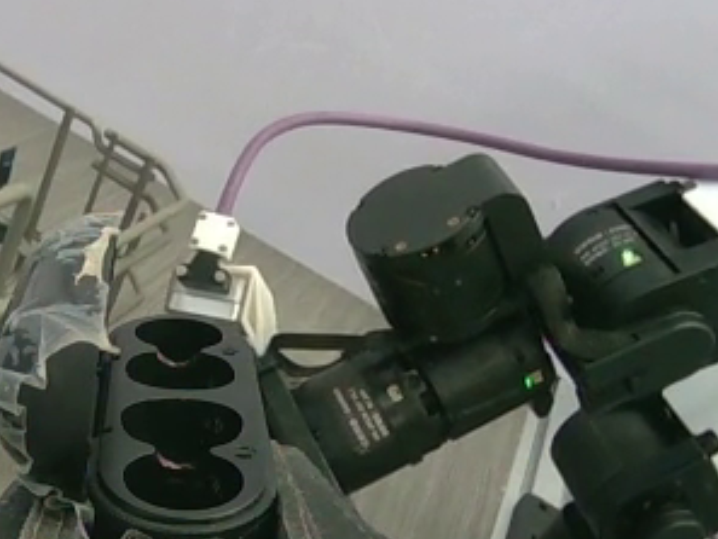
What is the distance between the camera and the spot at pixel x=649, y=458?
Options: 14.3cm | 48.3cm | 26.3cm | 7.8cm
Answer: 48.3cm
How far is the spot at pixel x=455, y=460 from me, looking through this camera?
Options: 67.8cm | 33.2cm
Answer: 67.8cm
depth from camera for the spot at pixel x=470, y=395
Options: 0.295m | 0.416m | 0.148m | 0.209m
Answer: 0.416m
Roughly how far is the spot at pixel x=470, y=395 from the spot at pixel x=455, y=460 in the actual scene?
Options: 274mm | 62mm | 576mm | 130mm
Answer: 274mm
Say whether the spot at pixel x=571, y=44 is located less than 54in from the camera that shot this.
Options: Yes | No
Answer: Yes
